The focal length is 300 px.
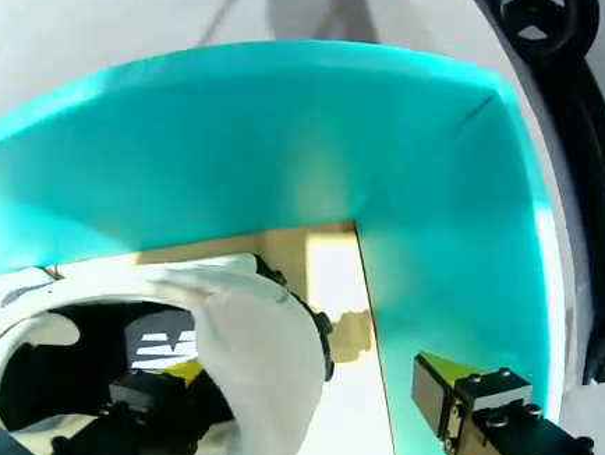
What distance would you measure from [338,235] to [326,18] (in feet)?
0.684

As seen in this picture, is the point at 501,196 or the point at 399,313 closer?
the point at 501,196

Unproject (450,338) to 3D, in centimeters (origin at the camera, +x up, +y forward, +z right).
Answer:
(-4.5, 10.4, 6.0)

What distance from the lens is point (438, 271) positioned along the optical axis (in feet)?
0.359

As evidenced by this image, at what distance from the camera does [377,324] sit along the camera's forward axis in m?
0.178

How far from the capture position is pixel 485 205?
8.0 centimetres

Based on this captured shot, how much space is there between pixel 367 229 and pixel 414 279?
0.170ft

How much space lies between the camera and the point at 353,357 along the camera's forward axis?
179mm

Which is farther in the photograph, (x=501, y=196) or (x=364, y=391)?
(x=364, y=391)

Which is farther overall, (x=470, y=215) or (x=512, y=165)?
(x=470, y=215)

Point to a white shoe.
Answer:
(259, 384)

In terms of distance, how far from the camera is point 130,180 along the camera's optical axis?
3.25 inches

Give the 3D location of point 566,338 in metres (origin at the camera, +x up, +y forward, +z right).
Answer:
(-0.127, 0.226, 0.312)

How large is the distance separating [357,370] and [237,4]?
32.6 centimetres

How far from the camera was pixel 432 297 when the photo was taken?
11.5 centimetres

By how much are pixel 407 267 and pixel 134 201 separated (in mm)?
122

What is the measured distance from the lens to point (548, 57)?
4.324 ft

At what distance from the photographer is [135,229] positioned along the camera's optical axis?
5.06 inches
